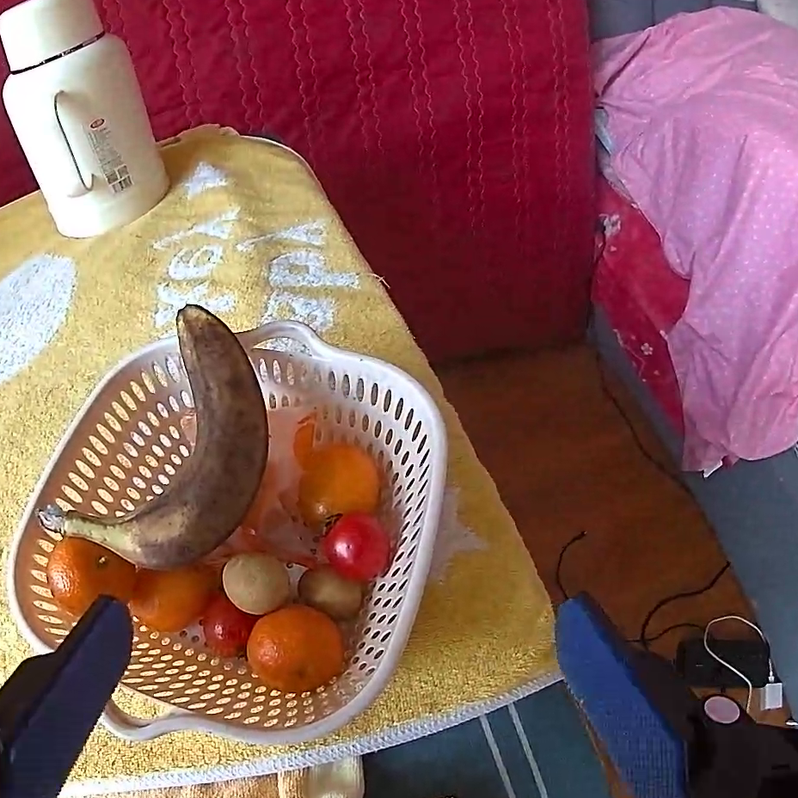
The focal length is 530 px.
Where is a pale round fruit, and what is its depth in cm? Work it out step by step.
Pixel: (256, 581)
Opposite edges: (222, 584), (291, 584)
Span in the image = 291 − 222 = 69 px
Physical span ≈ 2.9 cm
Distance = focal length × physical span / span in the image = 530 × 2.9 / 69 = 22.3 cm
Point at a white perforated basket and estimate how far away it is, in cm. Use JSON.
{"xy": [122, 450], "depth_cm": 25.0}
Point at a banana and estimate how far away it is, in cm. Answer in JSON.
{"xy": [204, 507], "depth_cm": 20.0}
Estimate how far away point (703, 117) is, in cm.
67.2
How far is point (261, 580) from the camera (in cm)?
21.3
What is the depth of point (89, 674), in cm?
8.7
